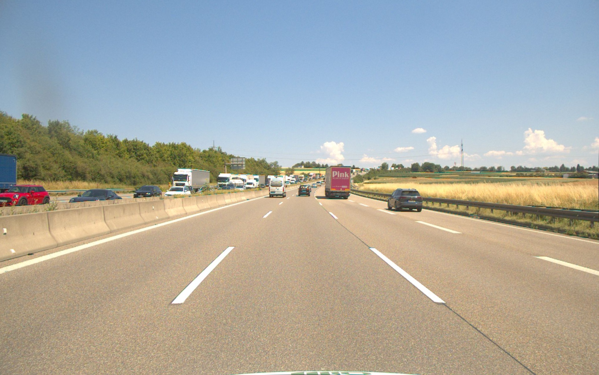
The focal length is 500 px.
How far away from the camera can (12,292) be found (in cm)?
714

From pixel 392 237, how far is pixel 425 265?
5.54 m

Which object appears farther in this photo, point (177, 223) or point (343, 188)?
point (343, 188)

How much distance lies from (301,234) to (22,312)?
10.4 meters

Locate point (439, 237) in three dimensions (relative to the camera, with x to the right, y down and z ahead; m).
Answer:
(4.29, 1.59, 15.94)

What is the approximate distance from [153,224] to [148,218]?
0.63 m

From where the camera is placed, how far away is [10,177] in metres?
45.6

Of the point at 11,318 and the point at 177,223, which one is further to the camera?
the point at 177,223

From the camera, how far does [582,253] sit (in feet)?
40.3

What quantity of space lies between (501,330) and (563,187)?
87.9ft

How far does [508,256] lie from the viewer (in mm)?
11416

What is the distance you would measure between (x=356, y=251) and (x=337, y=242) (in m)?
1.82

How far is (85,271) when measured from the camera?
353 inches

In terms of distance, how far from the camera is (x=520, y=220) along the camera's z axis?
2245cm

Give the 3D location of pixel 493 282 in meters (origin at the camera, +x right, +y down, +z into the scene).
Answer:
(3.11, 1.53, 8.28)

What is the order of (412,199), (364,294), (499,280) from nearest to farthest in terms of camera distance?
(364,294) < (499,280) < (412,199)

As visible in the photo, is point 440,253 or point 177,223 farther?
point 177,223

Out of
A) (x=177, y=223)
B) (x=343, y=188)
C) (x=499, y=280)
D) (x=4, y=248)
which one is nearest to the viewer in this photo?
(x=499, y=280)

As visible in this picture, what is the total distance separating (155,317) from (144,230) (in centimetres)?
1150

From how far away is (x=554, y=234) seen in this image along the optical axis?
1736 cm

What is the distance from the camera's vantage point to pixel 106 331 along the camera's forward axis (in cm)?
521

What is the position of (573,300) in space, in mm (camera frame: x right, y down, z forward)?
(3731, 1533, 6976)

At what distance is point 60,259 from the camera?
33.4ft
